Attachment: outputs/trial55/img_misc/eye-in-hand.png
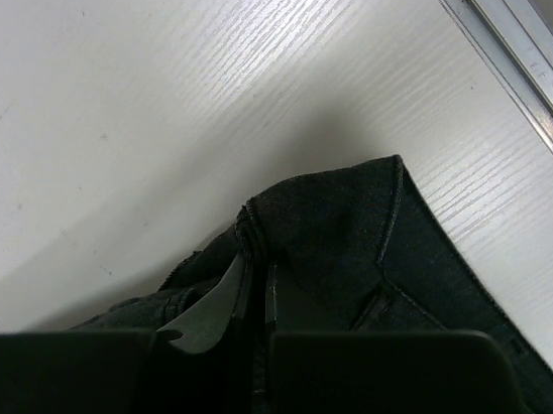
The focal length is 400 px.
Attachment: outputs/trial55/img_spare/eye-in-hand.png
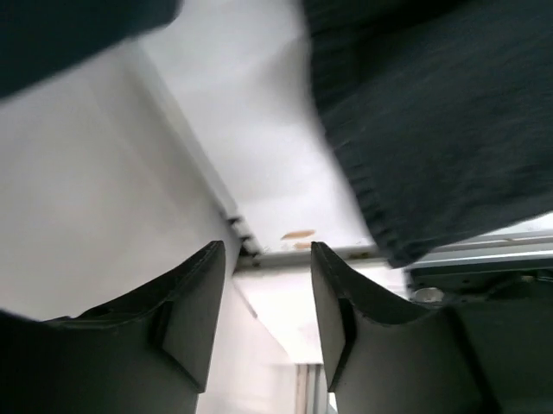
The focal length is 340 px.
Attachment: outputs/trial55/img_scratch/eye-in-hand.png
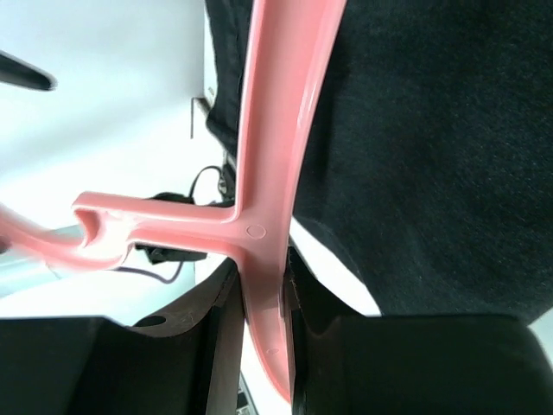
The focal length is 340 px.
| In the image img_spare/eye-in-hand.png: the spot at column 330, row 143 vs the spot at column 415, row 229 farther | the spot at column 415, row 229 |
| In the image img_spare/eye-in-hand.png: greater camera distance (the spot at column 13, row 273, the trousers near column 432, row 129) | the trousers near column 432, row 129 |
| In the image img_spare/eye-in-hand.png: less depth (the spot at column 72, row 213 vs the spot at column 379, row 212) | the spot at column 72, row 213 |
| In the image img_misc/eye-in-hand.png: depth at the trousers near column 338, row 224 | 16.8 cm |
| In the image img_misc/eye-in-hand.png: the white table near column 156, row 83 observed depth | 19.4 cm |
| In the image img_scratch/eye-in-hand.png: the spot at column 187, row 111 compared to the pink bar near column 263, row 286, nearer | the pink bar near column 263, row 286 |
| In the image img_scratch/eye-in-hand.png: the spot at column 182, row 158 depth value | 75.2 cm |
